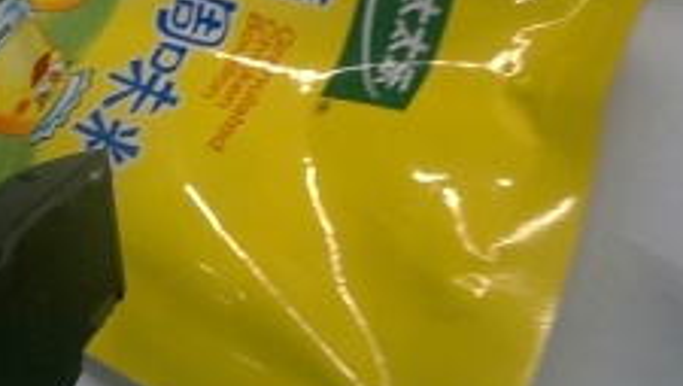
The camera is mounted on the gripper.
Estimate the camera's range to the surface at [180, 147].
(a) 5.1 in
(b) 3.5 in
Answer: (a)
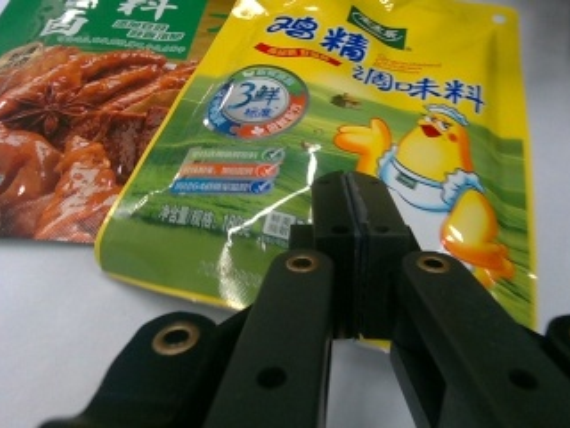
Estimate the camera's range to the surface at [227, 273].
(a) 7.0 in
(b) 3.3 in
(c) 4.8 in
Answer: (c)
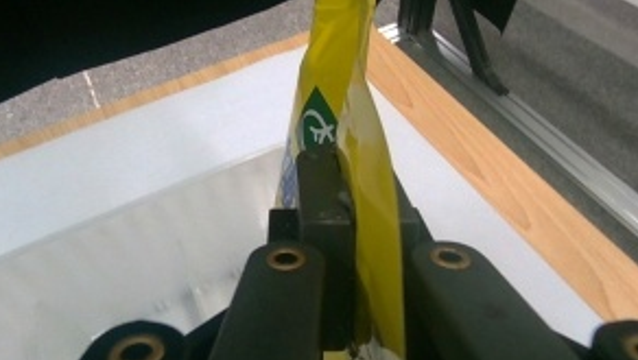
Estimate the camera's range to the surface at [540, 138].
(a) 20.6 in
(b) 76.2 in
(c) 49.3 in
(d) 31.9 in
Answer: (c)
